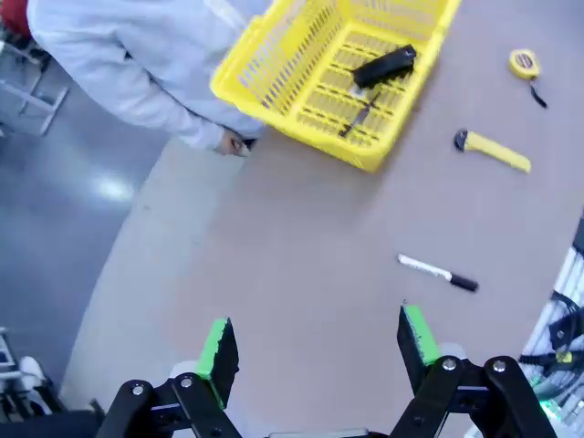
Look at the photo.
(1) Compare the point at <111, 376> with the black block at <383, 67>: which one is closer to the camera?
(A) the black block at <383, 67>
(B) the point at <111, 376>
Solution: A
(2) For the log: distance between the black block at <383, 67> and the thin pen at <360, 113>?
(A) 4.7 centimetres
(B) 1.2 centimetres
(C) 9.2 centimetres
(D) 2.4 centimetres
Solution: C
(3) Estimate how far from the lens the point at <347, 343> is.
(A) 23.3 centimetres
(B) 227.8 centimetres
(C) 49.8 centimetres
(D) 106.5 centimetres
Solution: C
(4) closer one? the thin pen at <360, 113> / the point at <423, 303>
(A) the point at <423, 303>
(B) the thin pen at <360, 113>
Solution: A
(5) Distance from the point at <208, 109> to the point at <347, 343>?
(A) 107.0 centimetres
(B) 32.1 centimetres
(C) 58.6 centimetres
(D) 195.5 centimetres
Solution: C
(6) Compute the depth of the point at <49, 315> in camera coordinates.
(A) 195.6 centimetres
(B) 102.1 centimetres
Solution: A
